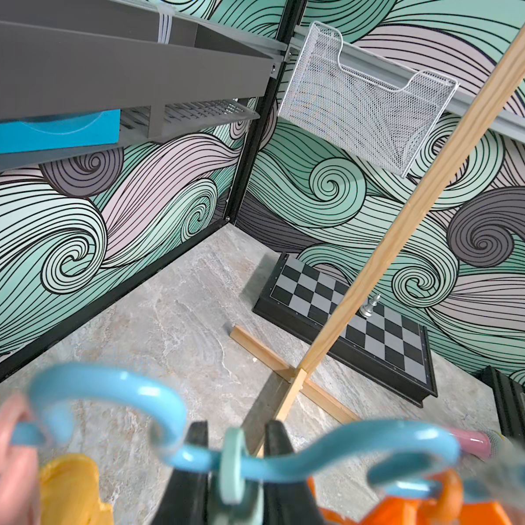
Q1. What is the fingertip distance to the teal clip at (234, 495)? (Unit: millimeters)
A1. 31

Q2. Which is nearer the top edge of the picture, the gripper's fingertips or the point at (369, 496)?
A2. the gripper's fingertips

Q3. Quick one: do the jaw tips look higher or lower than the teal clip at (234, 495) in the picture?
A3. higher

